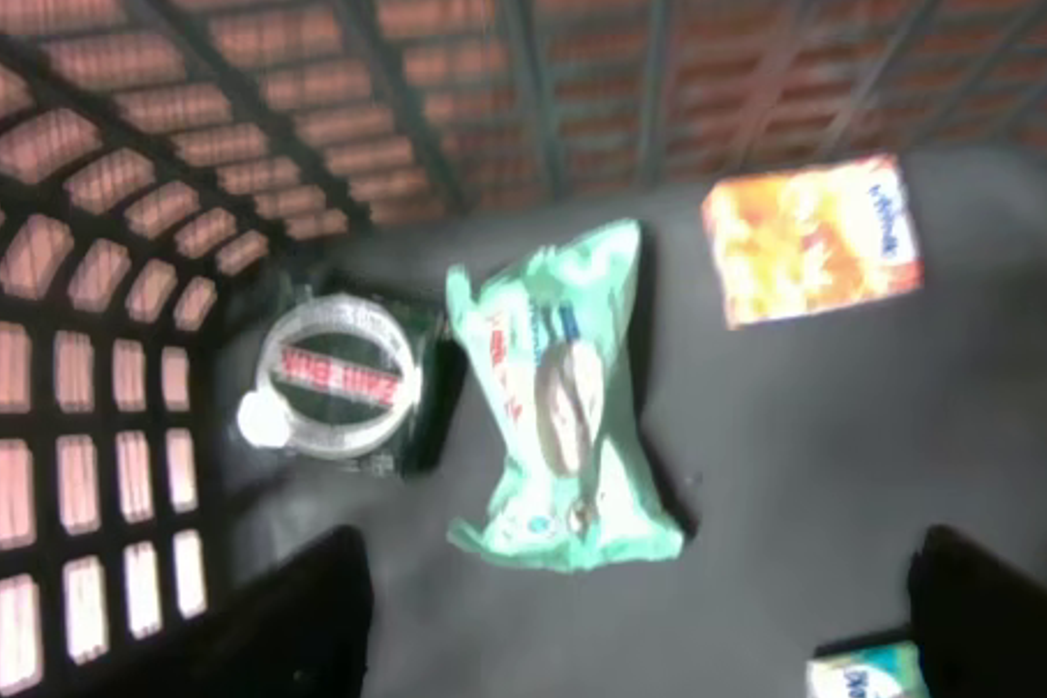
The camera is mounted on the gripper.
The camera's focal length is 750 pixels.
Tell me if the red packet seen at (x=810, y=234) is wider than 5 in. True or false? false
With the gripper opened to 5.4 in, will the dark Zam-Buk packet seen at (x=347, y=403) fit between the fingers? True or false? true
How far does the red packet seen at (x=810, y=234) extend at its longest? around 3.0 in
